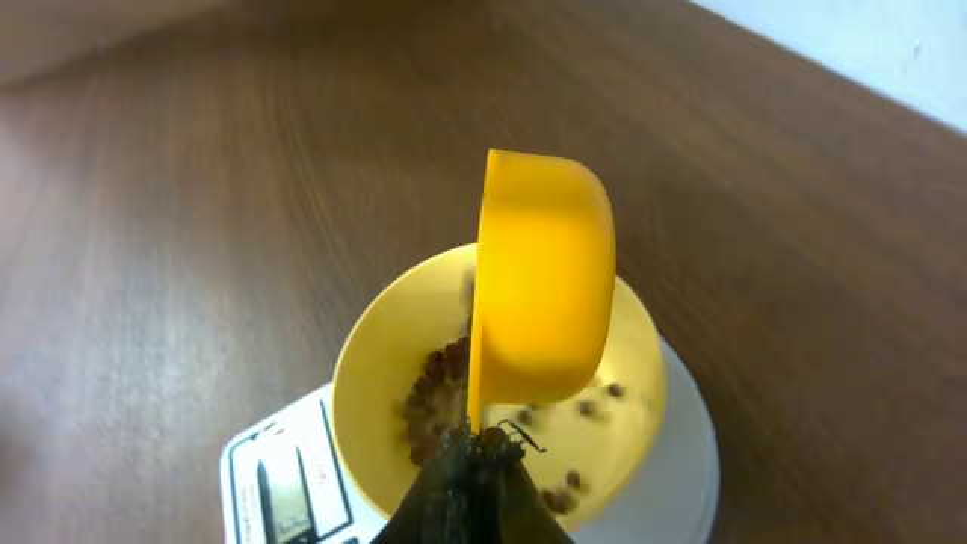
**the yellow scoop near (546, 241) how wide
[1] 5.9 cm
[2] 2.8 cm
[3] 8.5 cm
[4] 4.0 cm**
[2] 2.8 cm

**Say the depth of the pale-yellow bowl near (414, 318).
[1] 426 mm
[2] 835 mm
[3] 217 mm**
[3] 217 mm

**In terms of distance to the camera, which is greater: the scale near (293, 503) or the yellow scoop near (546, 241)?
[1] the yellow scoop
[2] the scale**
[2] the scale

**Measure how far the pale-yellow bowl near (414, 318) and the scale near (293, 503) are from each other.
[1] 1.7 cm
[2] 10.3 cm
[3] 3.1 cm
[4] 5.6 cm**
[2] 10.3 cm

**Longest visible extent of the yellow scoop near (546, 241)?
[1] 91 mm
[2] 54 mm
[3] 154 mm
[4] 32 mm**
[2] 54 mm

